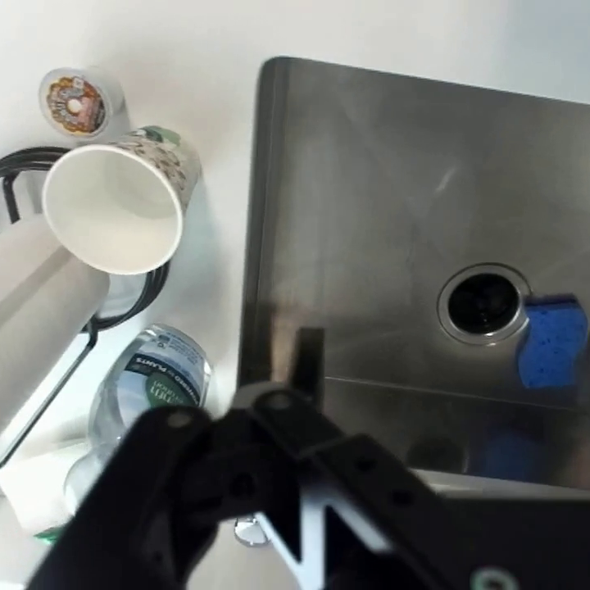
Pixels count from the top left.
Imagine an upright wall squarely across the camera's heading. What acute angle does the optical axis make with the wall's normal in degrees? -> 60°.
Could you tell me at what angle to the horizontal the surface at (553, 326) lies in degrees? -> 4°.
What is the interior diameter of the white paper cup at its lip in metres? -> 0.08 m.
